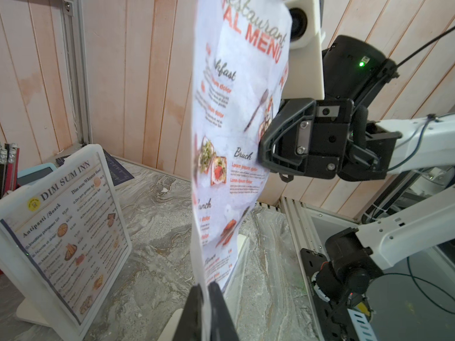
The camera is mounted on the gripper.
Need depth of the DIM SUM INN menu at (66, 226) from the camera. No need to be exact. 242 mm.
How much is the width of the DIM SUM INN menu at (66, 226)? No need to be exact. 139 mm.
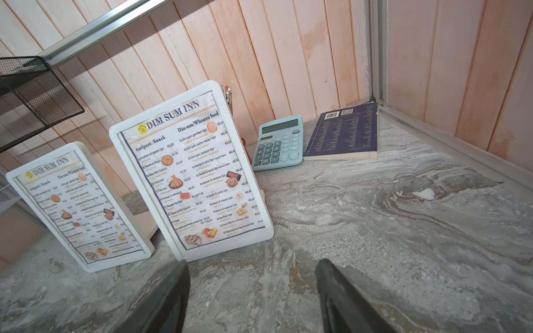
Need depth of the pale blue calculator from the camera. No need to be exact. 453 mm.
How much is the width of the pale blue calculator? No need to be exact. 118 mm.
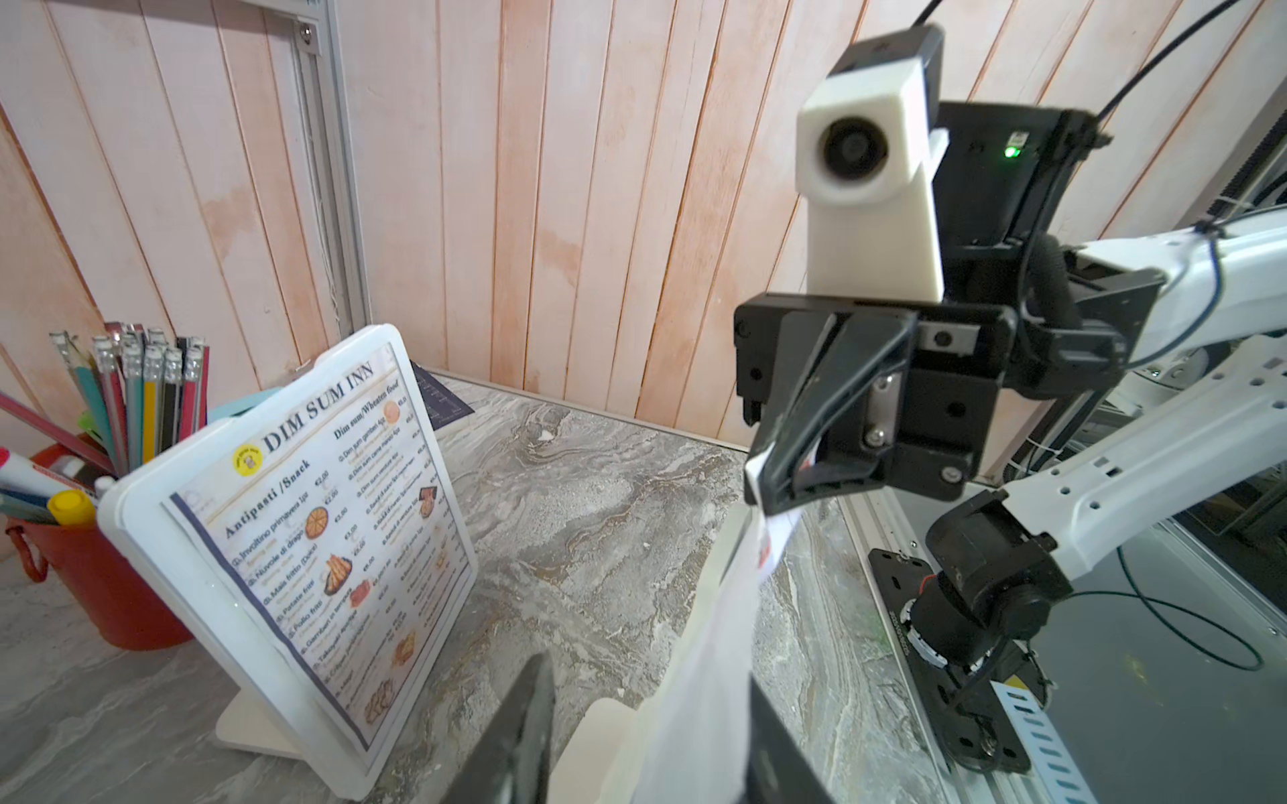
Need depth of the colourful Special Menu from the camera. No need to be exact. 236 mm.
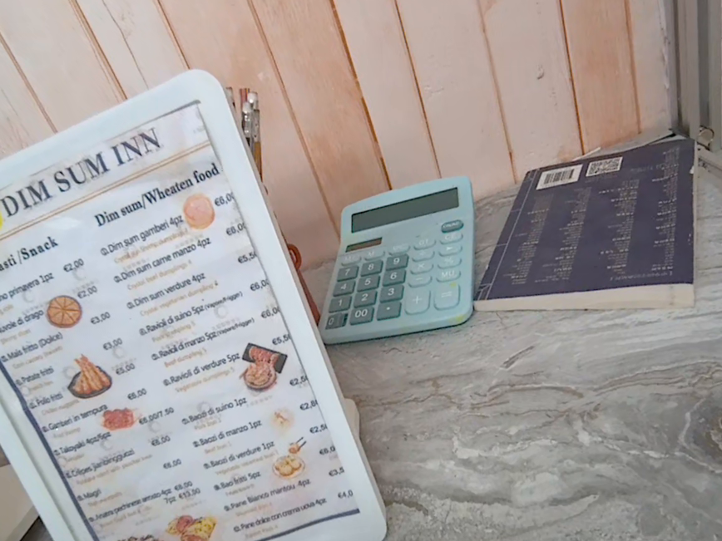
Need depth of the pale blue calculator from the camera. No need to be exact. 440 mm.
